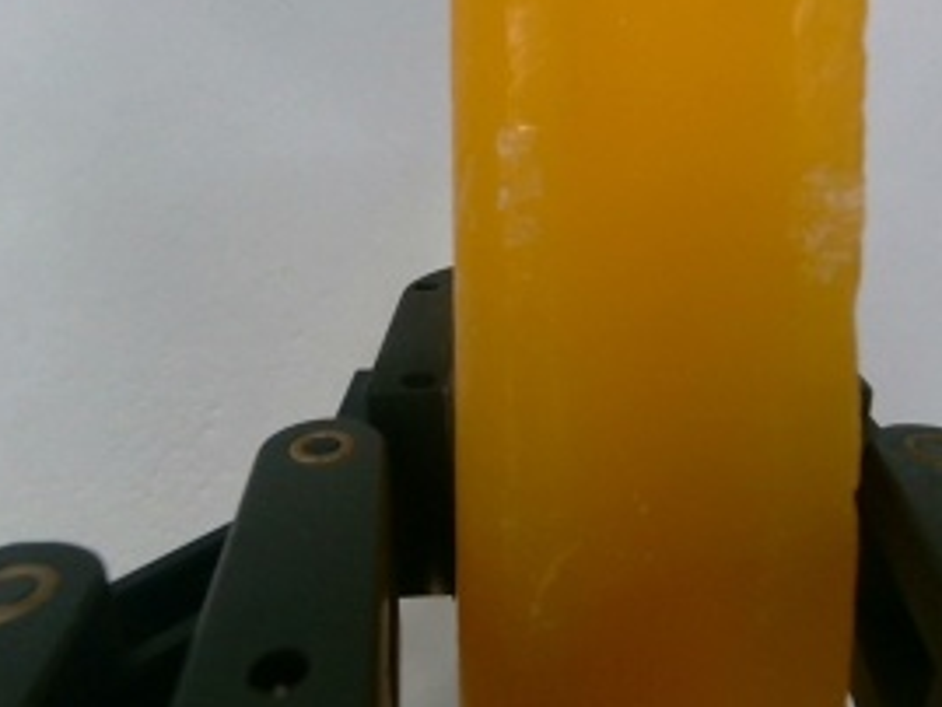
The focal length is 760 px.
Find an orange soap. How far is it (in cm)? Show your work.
Position in the image: (663, 57)
Edges: (456, 350), (852, 350)
Size in the image = 852 - 456 = 396 px
Real size ≈ 3.7 cm
Depth = focal length * real size / size in the image = 760 * 3.7 / 396 = 7.1 cm
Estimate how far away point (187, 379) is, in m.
0.163
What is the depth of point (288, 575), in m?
0.060
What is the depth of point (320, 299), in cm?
16.5
